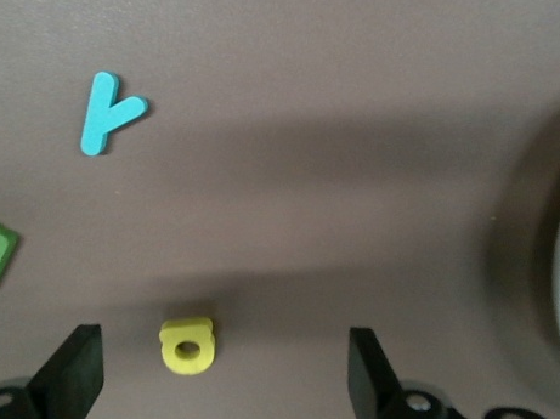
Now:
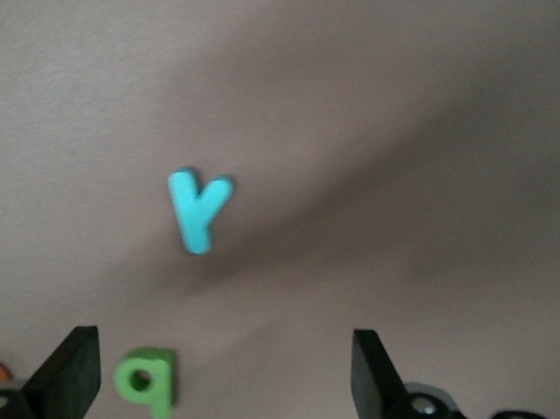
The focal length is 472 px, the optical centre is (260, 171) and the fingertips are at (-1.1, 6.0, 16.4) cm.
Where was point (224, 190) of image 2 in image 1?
[139, 109]
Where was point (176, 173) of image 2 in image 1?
[105, 73]
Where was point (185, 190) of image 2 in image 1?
[105, 92]
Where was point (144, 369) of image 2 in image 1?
out of view
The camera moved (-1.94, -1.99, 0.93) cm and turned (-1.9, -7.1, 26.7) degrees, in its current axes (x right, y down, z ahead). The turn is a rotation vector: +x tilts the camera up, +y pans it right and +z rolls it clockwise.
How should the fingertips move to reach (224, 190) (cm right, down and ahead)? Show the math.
In image 1: (139, 109)
Lens distortion: small
Corrected for the turn = (139, 109) rotated by (1.9, 7.1, -26.7) degrees = (179, 142)
Shift in y = 142 - 190 = -48 px
Pixels from centre = 142 - 171 = -29 px
Depth = (focal length × move down - pixels from centre × move ahead) / shift = (472 × (-1.99) - (-29) × 0.93) / (-48) = (-939.28 - (-26.97)) / (-48) = -912.31 / (-48) = 19.0 cm
Right of the camera = (x - centre x) × depth / focal length = (224 - 260) × 19.0 / 472 = -1.4 cm
Down from the camera = (y - centre y) × depth / focal length = (190 - 171) × 19.0 / 472 = 0.8 cm
Offset = (right, down, depth) - fingertips = (-1.4, 0.8, 19.0) - (-1.1, 6.0, 16.4) = (-0.3, -5.2, 2.6) cm
Between the fingers? no
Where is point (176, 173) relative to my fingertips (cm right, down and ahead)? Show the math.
In image 1: (105, 73)
Lens distortion: small
Corrected for the turn = (105, 73) rotated by (1.9, 7.1, -26.7) degrees = (135, 126)
Shift in y = 126 - 173 = -47 px
Pixels from centre = 126 - 171 = -45 px
Depth = (focal length × move down - pixels from centre × move ahead) / shift = (472 × (-1.99) - (-45) × 0.93) / (-47) = (-939.28 - (-41.85)) / (-47) = -897.43 / (-47) = 19.1 cm
Right of the camera = (x - centre x) × depth / focal length = (176 - 260) × 19.1 / 472 = -3.4 cm
Down from the camera = (y - centre y) × depth / focal length = (173 - 171) × 19.1 / 472 = 0.1 cm
Offset = (right, down, depth) - fingertips = (-3.4, 0.1, 19.1) - (-1.1, 6.0, 16.4) = (-2.3, -5.9, 2.7) cm
Between the fingers? no
